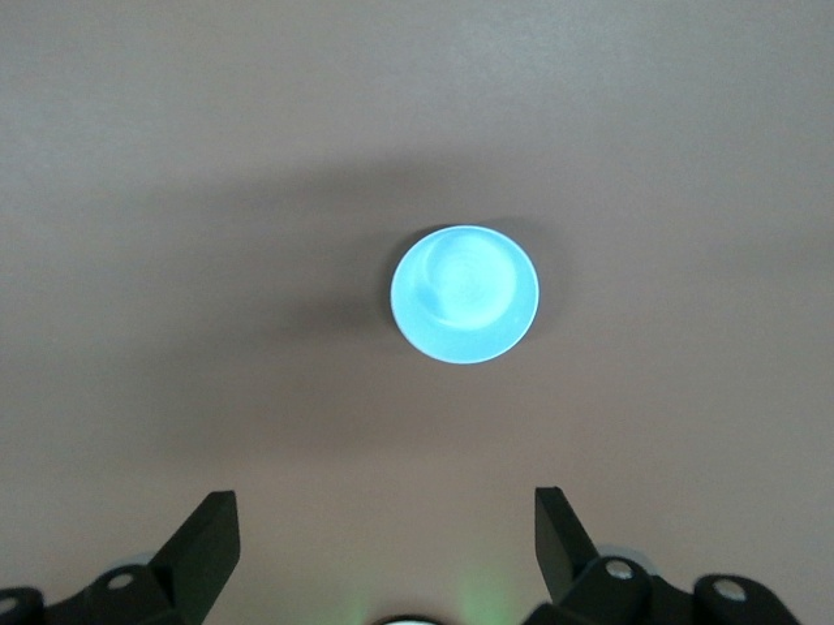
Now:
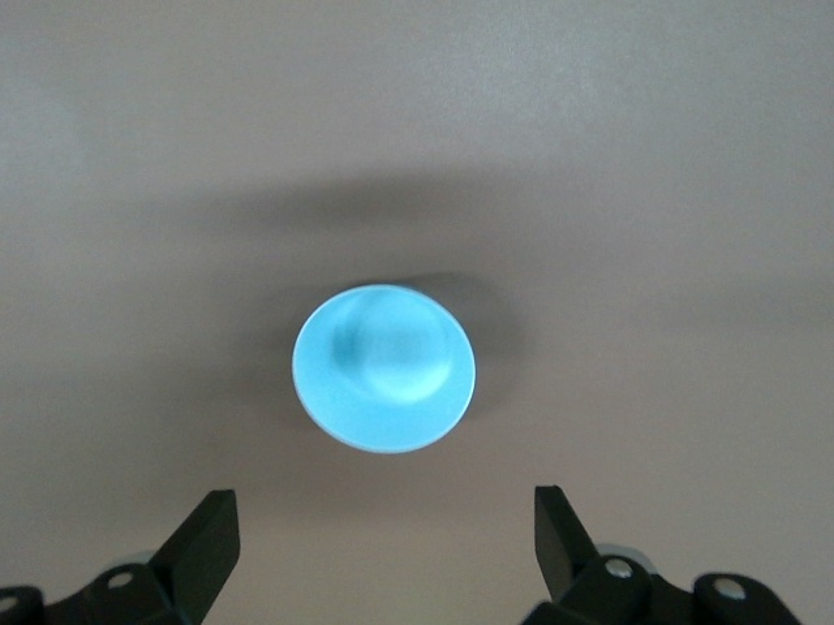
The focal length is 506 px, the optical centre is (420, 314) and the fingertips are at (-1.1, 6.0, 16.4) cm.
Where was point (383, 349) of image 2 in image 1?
[458, 279]
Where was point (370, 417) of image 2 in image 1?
[444, 338]
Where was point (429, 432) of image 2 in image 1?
[496, 347]
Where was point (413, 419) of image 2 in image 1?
[482, 337]
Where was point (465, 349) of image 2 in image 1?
[531, 274]
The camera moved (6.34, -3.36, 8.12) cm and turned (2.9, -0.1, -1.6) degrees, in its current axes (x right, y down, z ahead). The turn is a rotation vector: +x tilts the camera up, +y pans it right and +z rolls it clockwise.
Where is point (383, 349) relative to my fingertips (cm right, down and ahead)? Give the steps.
Same point in image 1: (458, 279)
Lens distortion: small
With the camera's turn undone = (458, 279) rotated by (-2.9, 0.1, 1.6) degrees = (459, 306)
Disparity in x = 459 - 383 = 76 px
Pixels from centre = 459 - 420 = 39 px
Depth = (focal length · move right - pixels from centre · move ahead) / disparity = (506 · 6.34 - 39 · 8.12) / 76 = (3208.04 - 316.68) / 76 = 2891.36 / 76 = 38.0 cm
Right of the camera = (x - centre x) · depth / focal length = (383 - 420) · 38.0 / 506 = -2.8 cm
Down from the camera = (y - centre y) · depth / focal length = (349 - 314) · 38.0 / 506 = 2.6 cm
Offset = (right, down, depth) - fingertips = (-2.8, 2.6, 38.0) - (-1.1, 6.0, 16.4) = (-1.7, -3.4, 21.6) cm
Between the fingers? no
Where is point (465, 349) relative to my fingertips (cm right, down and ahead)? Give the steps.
Same point in image 1: (531, 274)
Lens distortion: small
With the camera's turn undone = (531, 274) rotated by (-2.9, 0.1, 1.6) degrees = (532, 303)
Disparity in x = 532 - 465 = 67 px
Pixels from centre = 532 - 420 = 112 px
Depth = (focal length · move right - pixels from centre · move ahead) / disparity = (506 · 6.34 - 112 · 8.12) / 67 = (3208.04 - 909.44) / 67 = 2298.6 / 67 = 34.3 cm
Right of the camera = (x - centre x) · depth / focal length = (465 - 420) · 34.3 / 506 = 3.1 cm
Down from the camera = (y - centre y) · depth / focal length = (349 - 314) · 34.3 / 506 = 2.4 cm
Offset = (right, down, depth) - fingertips = (3.1, 2.4, 34.3) - (-1.1, 6.0, 16.4) = (4.2, -3.6, 17.9) cm
Between the fingers? no
